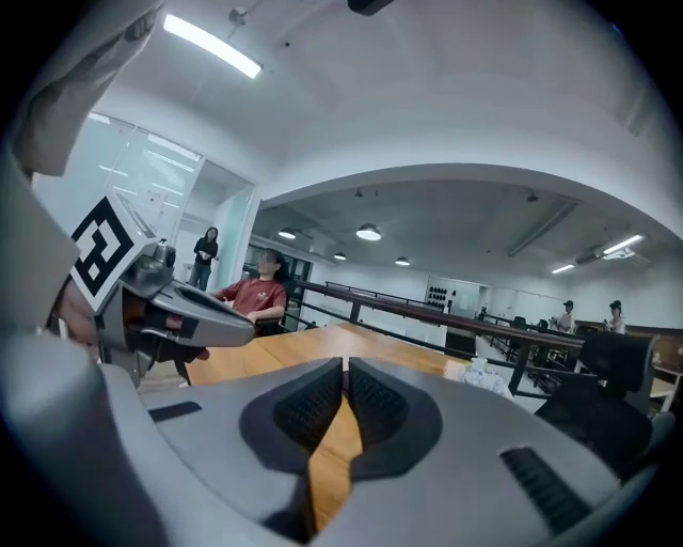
- depth of point column 365, row 175: 141 cm
- measured distance point column 268, row 311 to the railing @ column 427, row 315: 106 cm
- camera-to-railing @ column 427, row 315 distance: 98 cm
- viewer distance to point column 440, row 178: 117 cm
- viewer distance to point column 260, row 349: 51 cm
- distance point column 465, row 187 to point column 365, row 175: 242 cm
